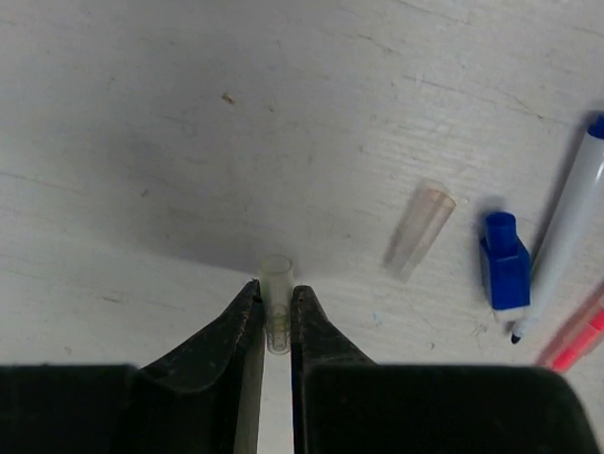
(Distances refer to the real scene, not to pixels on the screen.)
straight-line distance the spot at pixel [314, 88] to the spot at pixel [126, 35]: 5.2 centimetres
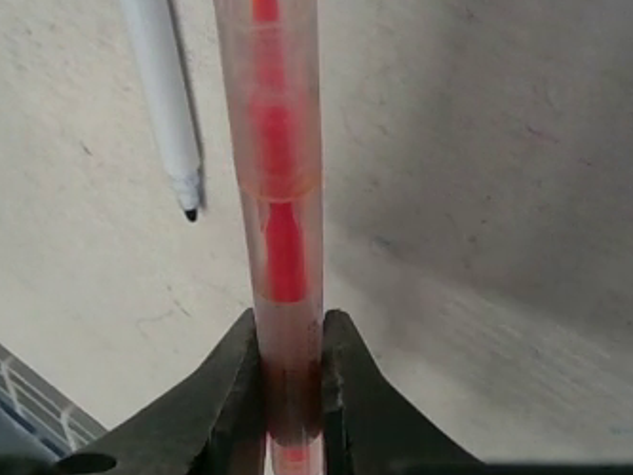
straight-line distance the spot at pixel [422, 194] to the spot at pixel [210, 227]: 7.1 centimetres
